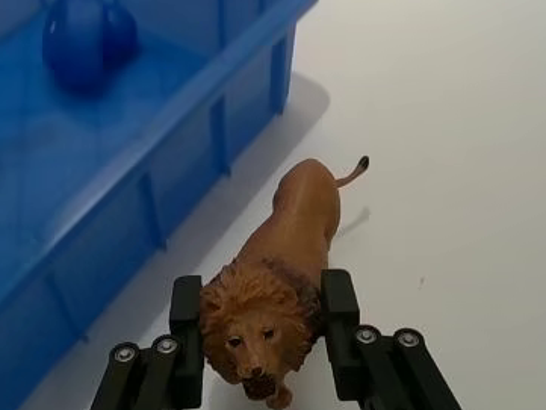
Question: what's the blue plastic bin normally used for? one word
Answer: Storage

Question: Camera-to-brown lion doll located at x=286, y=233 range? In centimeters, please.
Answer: 18 centimetres

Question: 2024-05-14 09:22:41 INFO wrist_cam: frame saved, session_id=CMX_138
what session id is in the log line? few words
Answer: session id is CMX_138

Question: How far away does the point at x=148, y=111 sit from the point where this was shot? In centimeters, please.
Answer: 29 centimetres

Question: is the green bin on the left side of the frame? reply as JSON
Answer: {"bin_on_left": true, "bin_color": "blue", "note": "the bin is blue, not green"}

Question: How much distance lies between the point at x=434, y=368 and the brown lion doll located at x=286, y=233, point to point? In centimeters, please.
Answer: 6 centimetres

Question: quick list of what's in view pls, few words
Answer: toy lion, blue bin, shiny blue object, black gripper fingers, white surface

